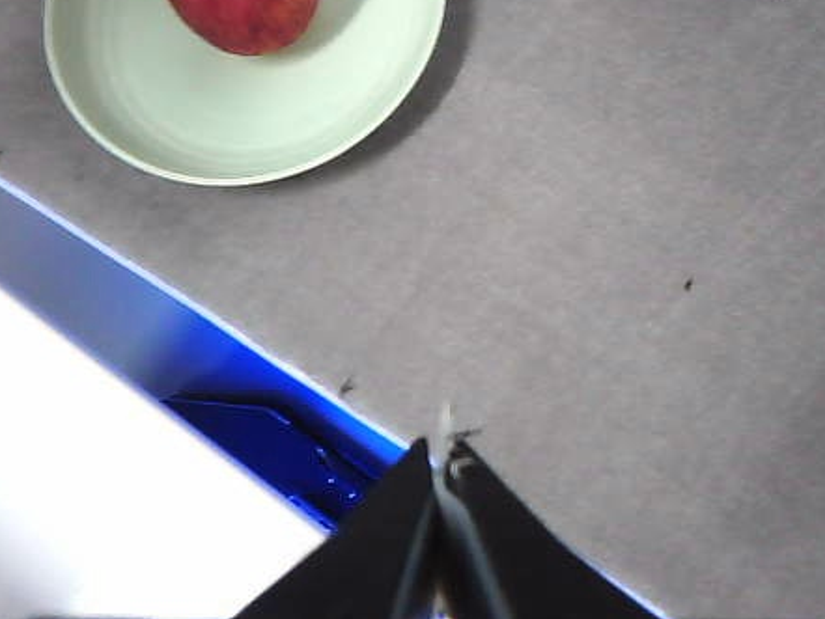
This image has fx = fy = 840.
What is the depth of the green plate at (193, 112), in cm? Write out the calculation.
True span ≈ 19.5 cm
Edge pixels: (45, 18), (441, 18)
Span in the image = 441 - 45 = 396 px
Distance from the camera = focal length * true span / span in the image = 840 * 19.5 / 396 = 41.4 cm
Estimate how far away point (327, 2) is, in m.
0.431
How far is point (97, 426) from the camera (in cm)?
38.5
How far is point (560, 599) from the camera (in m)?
0.083
